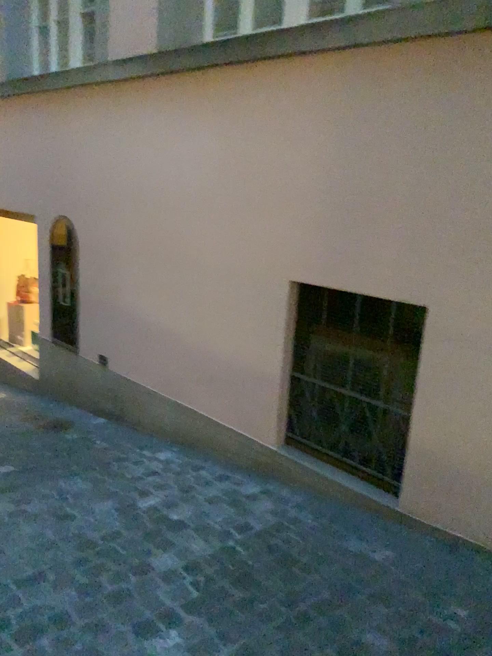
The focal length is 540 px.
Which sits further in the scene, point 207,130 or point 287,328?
point 207,130

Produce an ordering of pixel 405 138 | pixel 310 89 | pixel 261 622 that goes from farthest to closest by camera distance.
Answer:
1. pixel 310 89
2. pixel 405 138
3. pixel 261 622

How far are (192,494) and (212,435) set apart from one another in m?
0.58

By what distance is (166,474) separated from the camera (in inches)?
122

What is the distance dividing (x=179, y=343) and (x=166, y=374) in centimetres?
27

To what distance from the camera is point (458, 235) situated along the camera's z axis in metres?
2.16

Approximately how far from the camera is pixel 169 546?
7.77 ft

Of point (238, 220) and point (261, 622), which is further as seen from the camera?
point (238, 220)

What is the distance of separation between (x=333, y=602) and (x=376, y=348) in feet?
3.85

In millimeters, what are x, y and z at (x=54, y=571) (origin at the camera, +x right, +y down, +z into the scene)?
(-779, 1022, 2213)

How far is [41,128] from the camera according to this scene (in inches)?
174

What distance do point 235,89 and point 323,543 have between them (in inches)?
90.9

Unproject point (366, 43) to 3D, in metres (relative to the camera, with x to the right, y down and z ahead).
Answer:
(0.52, -1.18, 2.32)

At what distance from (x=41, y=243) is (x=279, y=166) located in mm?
2693

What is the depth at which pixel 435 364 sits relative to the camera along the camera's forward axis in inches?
90.1

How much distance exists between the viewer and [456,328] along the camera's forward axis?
2.21 metres

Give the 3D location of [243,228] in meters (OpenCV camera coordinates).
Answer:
(-0.01, -0.51, 2.98)

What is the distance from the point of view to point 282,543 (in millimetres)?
2365

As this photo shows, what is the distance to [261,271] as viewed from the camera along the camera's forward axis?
294 cm

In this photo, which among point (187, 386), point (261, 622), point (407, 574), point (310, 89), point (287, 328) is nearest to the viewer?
point (261, 622)

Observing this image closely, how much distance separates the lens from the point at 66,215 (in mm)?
4293

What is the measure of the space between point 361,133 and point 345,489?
1.70m

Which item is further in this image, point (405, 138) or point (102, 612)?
point (405, 138)
